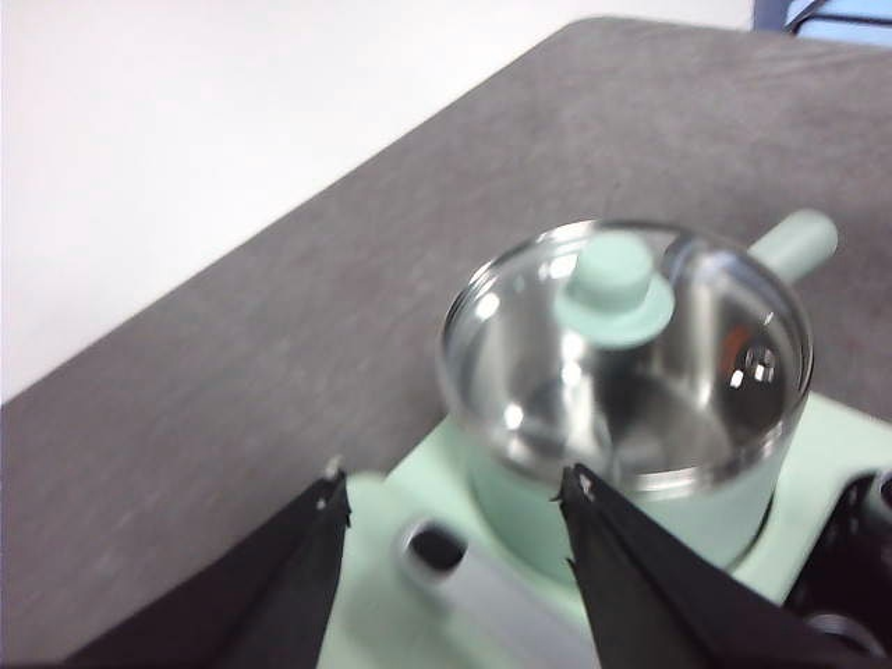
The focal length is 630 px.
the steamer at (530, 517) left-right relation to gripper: right
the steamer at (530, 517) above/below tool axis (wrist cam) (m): down 0.094
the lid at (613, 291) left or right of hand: right
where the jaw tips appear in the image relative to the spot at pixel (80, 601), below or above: above
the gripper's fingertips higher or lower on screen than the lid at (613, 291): lower
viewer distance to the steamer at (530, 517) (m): 0.266
